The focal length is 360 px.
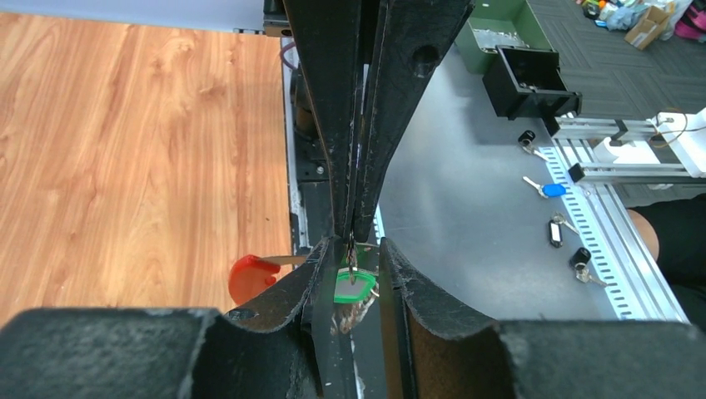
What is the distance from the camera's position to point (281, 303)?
8.2 centimetres

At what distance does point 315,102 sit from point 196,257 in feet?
1.312

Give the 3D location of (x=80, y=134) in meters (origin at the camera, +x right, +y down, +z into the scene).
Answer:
(-0.391, -0.096, 0.499)

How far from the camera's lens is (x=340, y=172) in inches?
5.01

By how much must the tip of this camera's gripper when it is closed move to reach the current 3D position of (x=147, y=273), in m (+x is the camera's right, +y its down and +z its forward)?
(-0.251, 0.066, 0.277)

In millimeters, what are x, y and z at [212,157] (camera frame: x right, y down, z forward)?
(-215, -67, 525)

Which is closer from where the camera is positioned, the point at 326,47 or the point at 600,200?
the point at 326,47

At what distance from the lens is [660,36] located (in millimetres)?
2918

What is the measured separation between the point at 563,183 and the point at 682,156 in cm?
28.2

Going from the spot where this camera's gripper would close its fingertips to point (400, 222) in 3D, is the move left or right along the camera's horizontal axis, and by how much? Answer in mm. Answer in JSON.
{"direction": "right", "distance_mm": 62}

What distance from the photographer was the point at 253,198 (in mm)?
505

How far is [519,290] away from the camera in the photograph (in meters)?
0.516

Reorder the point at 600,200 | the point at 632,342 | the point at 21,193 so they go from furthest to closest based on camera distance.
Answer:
1. the point at 600,200
2. the point at 21,193
3. the point at 632,342

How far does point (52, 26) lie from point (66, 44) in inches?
1.92

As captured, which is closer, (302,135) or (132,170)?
(132,170)

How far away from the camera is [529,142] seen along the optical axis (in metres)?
0.668

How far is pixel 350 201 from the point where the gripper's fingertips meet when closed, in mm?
23

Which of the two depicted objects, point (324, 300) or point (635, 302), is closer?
point (324, 300)

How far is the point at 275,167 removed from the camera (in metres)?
0.539

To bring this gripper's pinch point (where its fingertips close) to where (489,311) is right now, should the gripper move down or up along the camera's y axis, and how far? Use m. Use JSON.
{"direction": "down", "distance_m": 0.131}

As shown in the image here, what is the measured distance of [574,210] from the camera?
24.25 inches

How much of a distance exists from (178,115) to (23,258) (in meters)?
0.265

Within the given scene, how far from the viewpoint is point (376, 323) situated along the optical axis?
0.448 m

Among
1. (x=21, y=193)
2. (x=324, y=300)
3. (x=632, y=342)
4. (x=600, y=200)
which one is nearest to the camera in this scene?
(x=632, y=342)

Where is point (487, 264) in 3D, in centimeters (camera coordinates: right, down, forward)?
(18.7, 9.1, 52.6)

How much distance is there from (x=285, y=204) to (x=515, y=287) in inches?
13.85

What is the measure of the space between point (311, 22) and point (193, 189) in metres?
0.456
